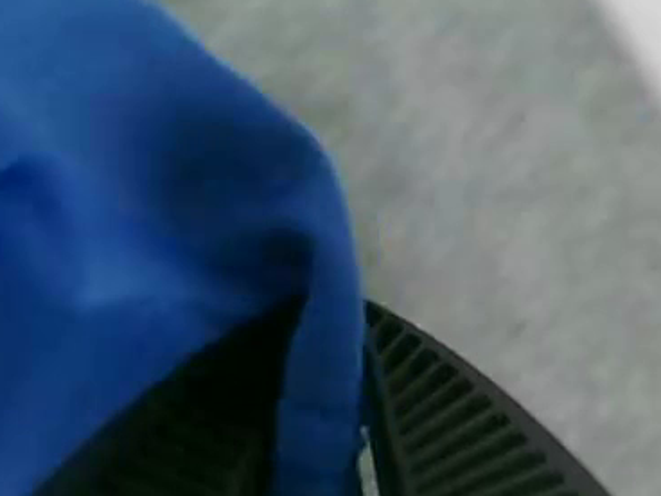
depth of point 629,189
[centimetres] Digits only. 35.2
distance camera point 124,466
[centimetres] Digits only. 9.5
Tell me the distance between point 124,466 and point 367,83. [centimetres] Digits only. 18.7
